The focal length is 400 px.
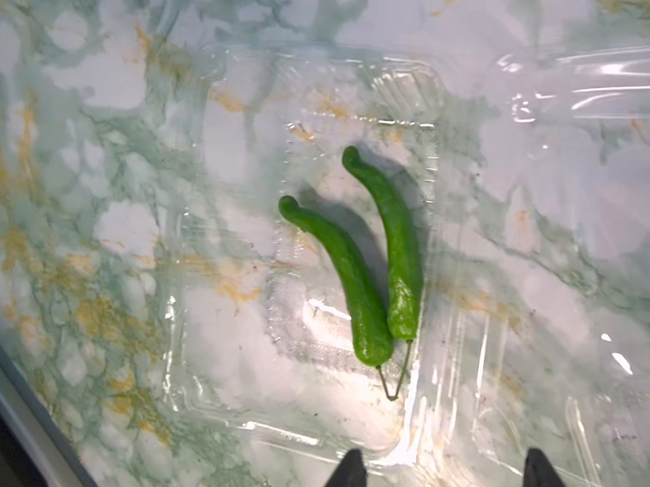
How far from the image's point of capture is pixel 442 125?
208mm

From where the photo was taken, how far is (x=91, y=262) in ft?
1.03

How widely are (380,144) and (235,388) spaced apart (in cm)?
16.4

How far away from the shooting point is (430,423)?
0.688ft

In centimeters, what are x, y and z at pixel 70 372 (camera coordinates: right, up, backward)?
(-17.2, -8.6, -33.5)

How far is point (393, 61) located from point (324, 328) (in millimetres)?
148

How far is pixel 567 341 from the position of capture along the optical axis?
17.9 centimetres

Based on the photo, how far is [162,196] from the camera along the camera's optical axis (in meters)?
0.28

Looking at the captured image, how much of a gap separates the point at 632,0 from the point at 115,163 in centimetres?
31.8

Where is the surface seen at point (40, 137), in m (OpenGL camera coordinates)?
(-0.186, 0.067, -0.331)

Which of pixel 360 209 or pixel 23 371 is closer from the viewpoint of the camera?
pixel 360 209

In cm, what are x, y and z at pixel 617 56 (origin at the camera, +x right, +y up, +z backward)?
(14.6, 8.9, -17.0)

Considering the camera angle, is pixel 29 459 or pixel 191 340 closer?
pixel 191 340

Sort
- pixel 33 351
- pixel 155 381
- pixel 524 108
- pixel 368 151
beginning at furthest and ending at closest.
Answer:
pixel 33 351 > pixel 155 381 > pixel 368 151 > pixel 524 108

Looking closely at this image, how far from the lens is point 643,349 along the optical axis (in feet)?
0.54

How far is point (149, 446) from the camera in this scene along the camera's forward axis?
305mm

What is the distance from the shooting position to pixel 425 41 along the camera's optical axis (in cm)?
21.3

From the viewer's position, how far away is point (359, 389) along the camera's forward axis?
22.8 centimetres

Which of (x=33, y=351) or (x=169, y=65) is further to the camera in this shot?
(x=33, y=351)

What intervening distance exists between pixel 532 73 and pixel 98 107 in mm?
276

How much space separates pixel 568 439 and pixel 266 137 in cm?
23.3

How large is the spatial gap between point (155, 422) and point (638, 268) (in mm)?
313

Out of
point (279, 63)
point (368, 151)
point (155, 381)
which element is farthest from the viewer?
point (155, 381)
